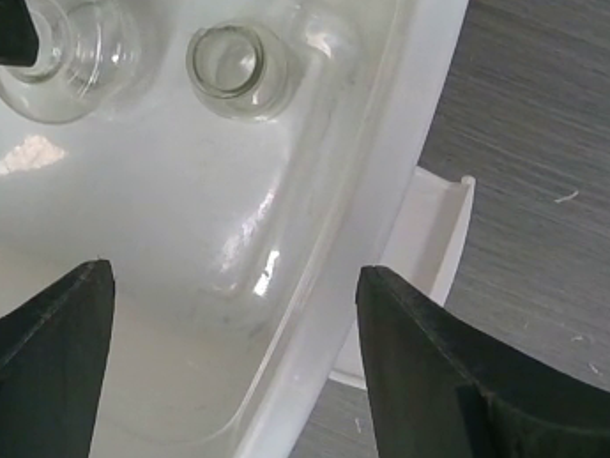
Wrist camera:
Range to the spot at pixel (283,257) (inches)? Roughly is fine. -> 15
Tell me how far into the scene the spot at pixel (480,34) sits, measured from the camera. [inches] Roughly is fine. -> 14
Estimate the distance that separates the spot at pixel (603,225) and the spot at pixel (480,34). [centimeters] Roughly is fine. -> 12
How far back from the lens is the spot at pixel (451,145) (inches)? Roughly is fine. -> 14
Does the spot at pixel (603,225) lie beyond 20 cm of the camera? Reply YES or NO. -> YES
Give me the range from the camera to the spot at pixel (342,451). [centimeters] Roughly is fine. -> 39
